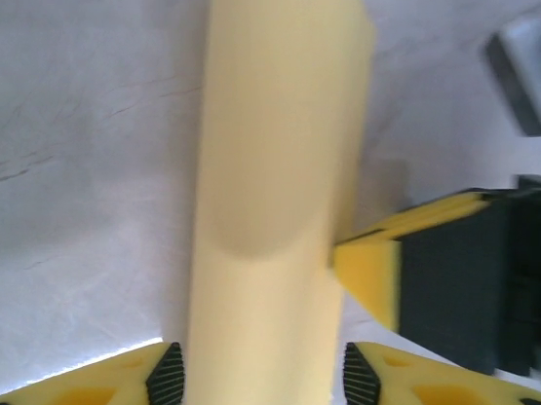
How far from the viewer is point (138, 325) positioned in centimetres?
13.3

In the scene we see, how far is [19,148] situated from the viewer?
0.349 ft

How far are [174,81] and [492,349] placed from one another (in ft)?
0.456

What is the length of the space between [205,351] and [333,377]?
79 millimetres

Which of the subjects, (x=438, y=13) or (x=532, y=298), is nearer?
(x=532, y=298)

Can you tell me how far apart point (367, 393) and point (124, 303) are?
0.086 m

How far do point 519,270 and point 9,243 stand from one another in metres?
0.161

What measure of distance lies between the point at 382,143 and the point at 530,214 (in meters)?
0.069

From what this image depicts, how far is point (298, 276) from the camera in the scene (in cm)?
16.1

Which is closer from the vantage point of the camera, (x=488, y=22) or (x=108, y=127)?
(x=108, y=127)

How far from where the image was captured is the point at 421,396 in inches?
2.52

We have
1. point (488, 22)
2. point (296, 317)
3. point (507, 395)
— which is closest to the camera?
point (507, 395)

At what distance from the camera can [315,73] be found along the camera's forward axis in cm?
14.3

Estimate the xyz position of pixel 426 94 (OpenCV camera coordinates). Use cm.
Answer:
(7.4, -5.1, 18.6)

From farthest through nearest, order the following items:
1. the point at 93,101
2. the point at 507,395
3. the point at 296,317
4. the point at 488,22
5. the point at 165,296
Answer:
the point at 488,22, the point at 296,317, the point at 165,296, the point at 93,101, the point at 507,395

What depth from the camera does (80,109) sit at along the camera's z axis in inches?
4.44

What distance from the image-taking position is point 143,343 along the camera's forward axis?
0.135 meters

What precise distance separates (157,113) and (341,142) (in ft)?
0.250

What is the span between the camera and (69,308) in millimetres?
120

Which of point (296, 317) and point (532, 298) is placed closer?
point (532, 298)

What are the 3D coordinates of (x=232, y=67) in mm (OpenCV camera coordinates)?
(-13, -46, 132)

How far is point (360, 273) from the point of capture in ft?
0.499

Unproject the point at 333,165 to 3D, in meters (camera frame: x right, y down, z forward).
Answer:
(0.026, -0.015, 0.161)
